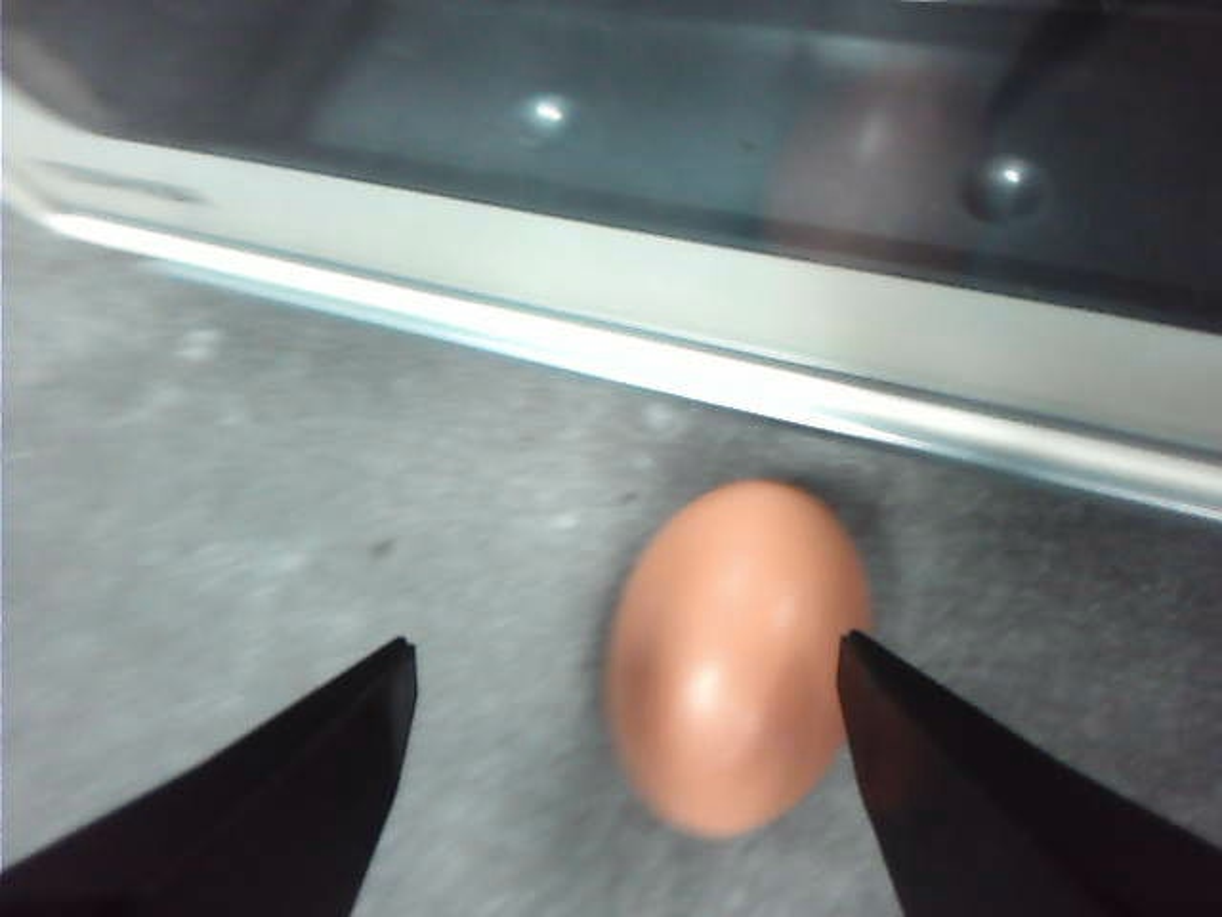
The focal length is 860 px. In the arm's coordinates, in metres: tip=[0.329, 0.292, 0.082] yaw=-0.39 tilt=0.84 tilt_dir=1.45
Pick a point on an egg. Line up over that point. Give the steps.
Egg: pixel (745, 593)
Going straight down, the gripper lands at: (662, 684)
Offset right in the picture: about 0.014 m
Offset up in the picture: about 0.013 m
Picture right, in the arm's axes = (cos(yaw), sin(yaw)) = (cos(-0.39), sin(-0.39)) = (0.925, -0.380)
Picture up, in the arm's axes = (-sin(yaw), cos(yaw)) = (0.380, 0.925)
Move = offset right * picture right + offset up * picture up = 0.014 * (0.925, -0.380) + 0.013 * (0.380, 0.925) = (0.018, 0.007) m
Goal = tip + move = (0.329, 0.292) + (0.018, 0.007) = (0.347, 0.299) m
Length of the move = sqrt(0.018^2 + 0.007^2) = 0.019 m
Already lined up (within 0.02 m)? 0.019 < 0.02, so yes
